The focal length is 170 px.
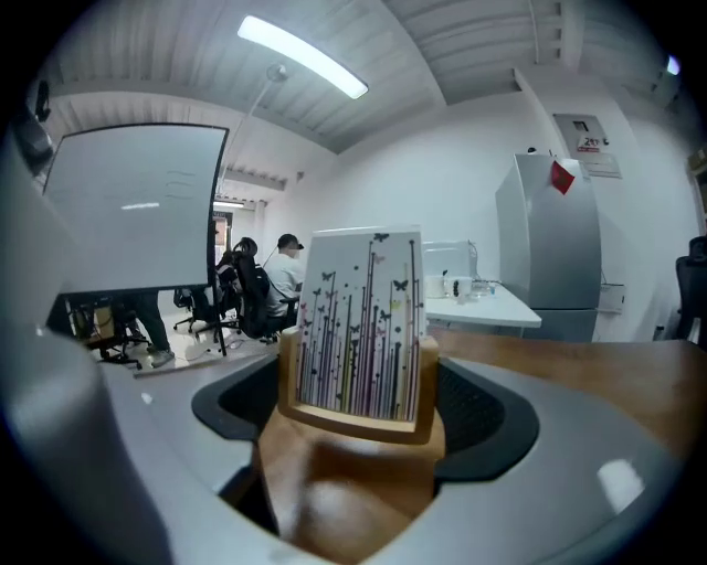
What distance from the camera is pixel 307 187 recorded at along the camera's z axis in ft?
9.598

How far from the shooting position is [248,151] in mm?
2153

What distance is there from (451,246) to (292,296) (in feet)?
4.271

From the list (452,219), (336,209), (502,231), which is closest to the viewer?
(502,231)

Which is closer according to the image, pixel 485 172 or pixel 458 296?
pixel 458 296

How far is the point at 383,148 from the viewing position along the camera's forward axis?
1.808 meters

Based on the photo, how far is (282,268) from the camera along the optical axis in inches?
56.61

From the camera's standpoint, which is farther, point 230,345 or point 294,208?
point 294,208

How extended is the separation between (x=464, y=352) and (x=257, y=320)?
1373 millimetres

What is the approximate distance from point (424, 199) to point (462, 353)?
5.528 feet

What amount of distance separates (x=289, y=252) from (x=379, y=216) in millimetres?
1122

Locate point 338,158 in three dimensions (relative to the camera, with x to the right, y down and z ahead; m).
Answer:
(-0.265, -1.996, 2.353)

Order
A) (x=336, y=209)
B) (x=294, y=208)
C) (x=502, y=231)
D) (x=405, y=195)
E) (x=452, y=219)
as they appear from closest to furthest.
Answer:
(x=502, y=231)
(x=452, y=219)
(x=405, y=195)
(x=336, y=209)
(x=294, y=208)

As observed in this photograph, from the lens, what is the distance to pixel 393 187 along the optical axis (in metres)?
1.775

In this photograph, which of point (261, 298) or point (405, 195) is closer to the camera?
point (261, 298)

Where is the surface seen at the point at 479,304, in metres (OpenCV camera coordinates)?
(0.456, 0.085, 0.524)

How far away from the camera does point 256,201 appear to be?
13.033 ft

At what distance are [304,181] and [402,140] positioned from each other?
83.80 inches

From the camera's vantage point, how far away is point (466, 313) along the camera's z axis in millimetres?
446

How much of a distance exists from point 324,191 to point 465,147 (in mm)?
2144

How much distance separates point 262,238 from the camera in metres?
4.171

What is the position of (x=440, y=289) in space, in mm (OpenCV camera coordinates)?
(369, 38, 675)

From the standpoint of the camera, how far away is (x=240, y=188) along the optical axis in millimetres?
3201
